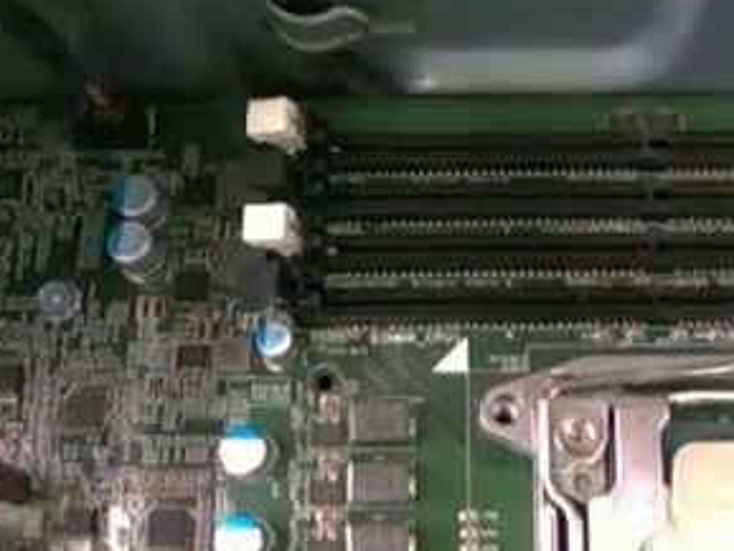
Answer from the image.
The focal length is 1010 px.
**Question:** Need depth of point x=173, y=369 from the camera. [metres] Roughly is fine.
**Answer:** 0.18 m

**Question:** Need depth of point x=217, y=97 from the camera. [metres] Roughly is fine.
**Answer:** 0.20 m

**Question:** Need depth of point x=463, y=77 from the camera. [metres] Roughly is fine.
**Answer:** 0.20 m

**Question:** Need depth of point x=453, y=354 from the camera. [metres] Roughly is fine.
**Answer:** 0.18 m

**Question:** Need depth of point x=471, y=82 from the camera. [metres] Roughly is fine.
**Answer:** 0.20 m

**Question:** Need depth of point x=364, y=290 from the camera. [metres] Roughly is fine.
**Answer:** 0.18 m

